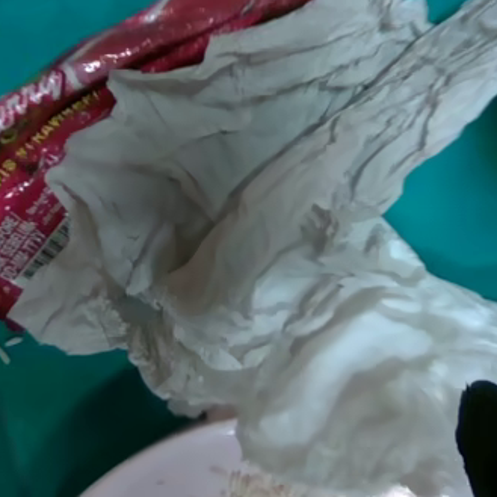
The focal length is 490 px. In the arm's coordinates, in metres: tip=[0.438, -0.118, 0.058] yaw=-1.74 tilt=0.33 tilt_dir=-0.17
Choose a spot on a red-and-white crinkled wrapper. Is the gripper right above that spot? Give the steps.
Red-and-white crinkled wrapper: pixel (0, 197)
Going straight down, the gripper lands at: (222, 344)
Offset right in the image ≈ -0.060 m
Offset up in the image ≈ 0.035 m
Image right, in the arm's axes = (cos(yaw), sin(yaw)) = (cos(-1.74), sin(-1.74)) = (-0.168, -0.986)
Image up, in the arm's axes = (-sin(yaw), cos(yaw)) = (0.986, -0.168)
Move = offset right × image right + offset up × image up = -0.060 × (-0.168, -0.986) + 0.035 × (0.986, -0.168) = (0.045, 0.053) m
New position = tip + move = (0.438, -0.118) + (0.045, 0.053) = (0.483, -0.065) m
Distance to move = √(0.045² + 0.053²) = 0.070 m
Lined up (within 0.02 m)? 0.070 ≥ 0.02, so no
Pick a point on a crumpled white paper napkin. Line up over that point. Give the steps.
Crumpled white paper napkin: pixel (316, 272)
Going straight down, the gripper lands at: (222, 344)
Offset right in the image ≈ 0.022 m
Offset up in the image ≈ 0.019 m
Image right, in the arm's axes = (cos(yaw), sin(yaw)) = (cos(-1.74), sin(-1.74)) = (-0.168, -0.986)
Image up, in the arm's axes = (-sin(yaw), cos(yaw)) = (0.986, -0.168)
Move = offset right × image right + offset up × image up = 0.022 × (-0.168, -0.986) + 0.019 × (0.986, -0.168) = (0.015, -0.025) m
New position = tip + move = (0.438, -0.118) + (0.015, -0.025) = (0.453, -0.143) m
Distance to move = √(0.015² + (-0.025)²) = 0.029 m
Lined up to begin with (within 0.02 m)? 0.029 ≥ 0.02, so no
